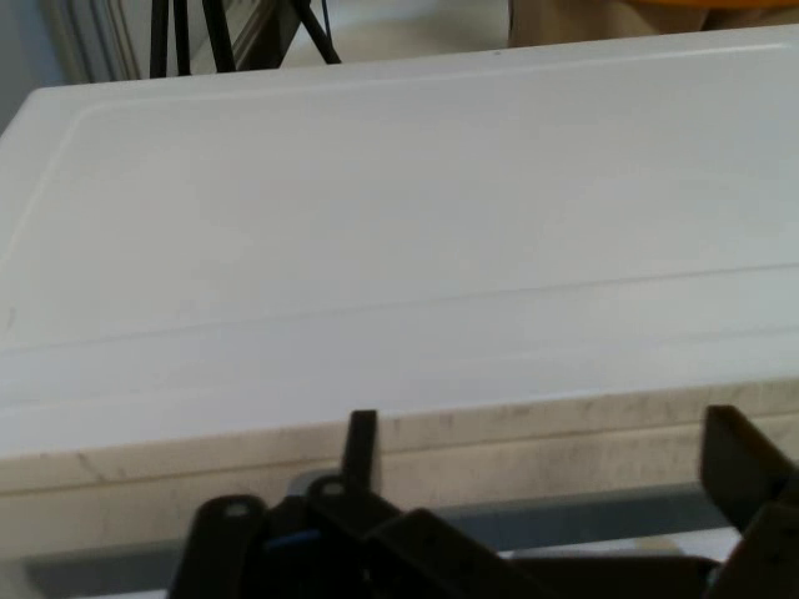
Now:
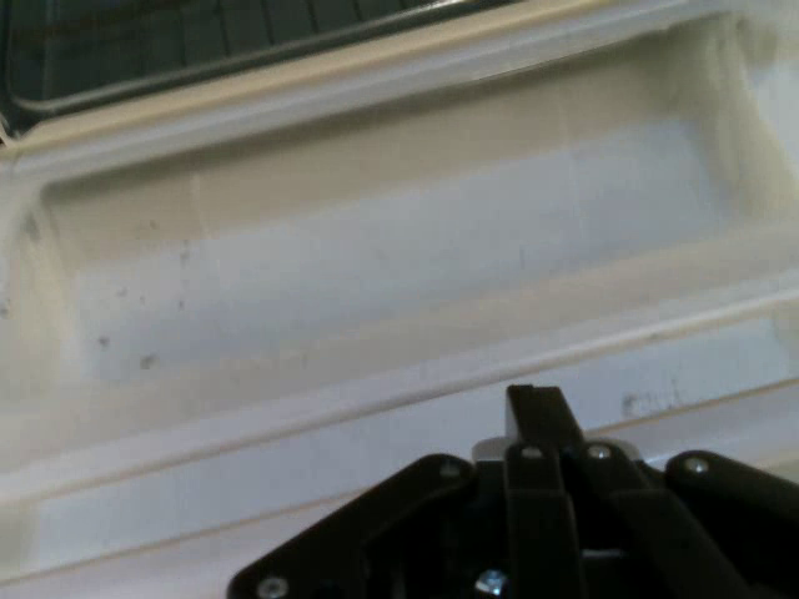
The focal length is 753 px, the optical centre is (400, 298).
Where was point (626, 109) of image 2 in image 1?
out of view
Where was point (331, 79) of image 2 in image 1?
out of view
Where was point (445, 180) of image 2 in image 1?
out of view
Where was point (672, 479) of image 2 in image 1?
on the gripper
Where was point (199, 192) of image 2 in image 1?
out of view
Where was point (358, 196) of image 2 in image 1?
out of view
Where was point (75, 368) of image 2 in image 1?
out of view
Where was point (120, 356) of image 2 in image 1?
out of view
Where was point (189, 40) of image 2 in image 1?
out of view
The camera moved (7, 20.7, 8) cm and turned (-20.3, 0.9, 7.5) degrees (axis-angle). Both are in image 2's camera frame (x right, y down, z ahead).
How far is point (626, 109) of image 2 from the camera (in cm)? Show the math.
Match in image 1: out of view, so can't triangulate
Estimated depth ≈ 40.2 cm
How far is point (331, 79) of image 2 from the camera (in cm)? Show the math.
Match in image 1: out of view, so can't triangulate
Estimated depth ≈ 39.5 cm
